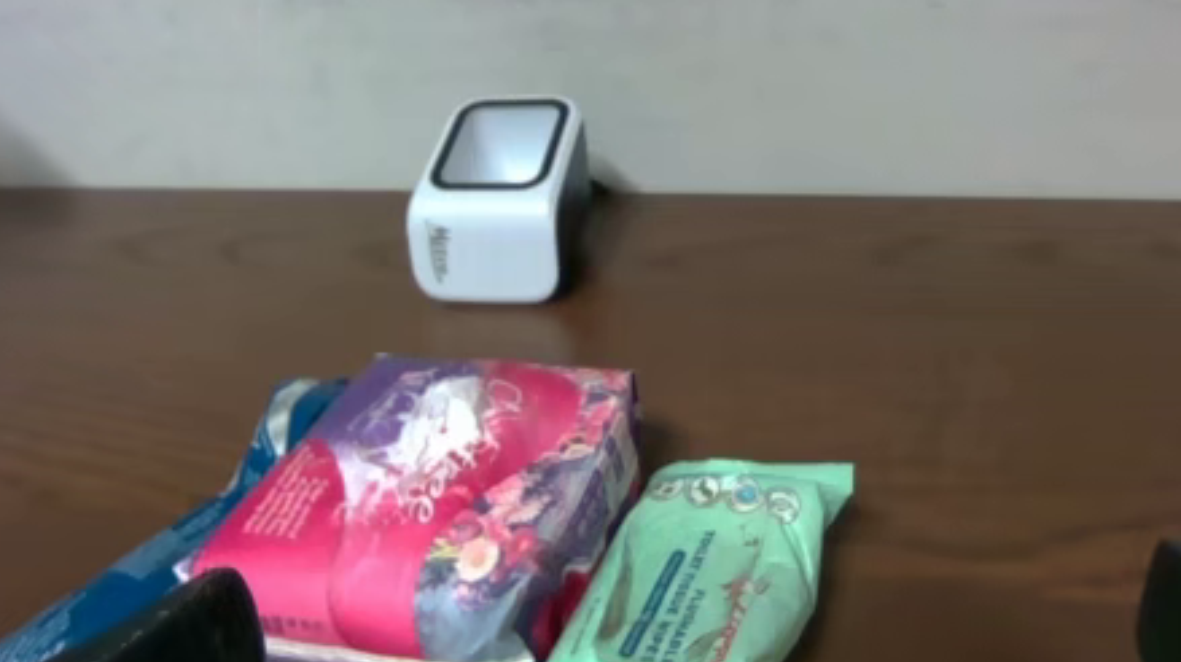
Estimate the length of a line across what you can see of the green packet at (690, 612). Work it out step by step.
True span ≈ 6.6 cm
Edges: (591, 585), (793, 642)
Apparent span = √((793 − 591)² + (642 − 585)²) = 210 px
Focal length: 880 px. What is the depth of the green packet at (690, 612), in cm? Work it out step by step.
Depth = focal length × true span ÷ apparent span = 880 × 6.6 ÷ 210 = 27.7 cm
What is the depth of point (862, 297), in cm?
48.4
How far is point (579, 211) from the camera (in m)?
0.536
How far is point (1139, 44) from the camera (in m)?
0.515
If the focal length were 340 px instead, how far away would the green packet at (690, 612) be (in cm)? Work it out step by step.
Depth = focal length × true span ÷ apparent span = 340 × 6.6 ÷ 210 = 10.7 cm
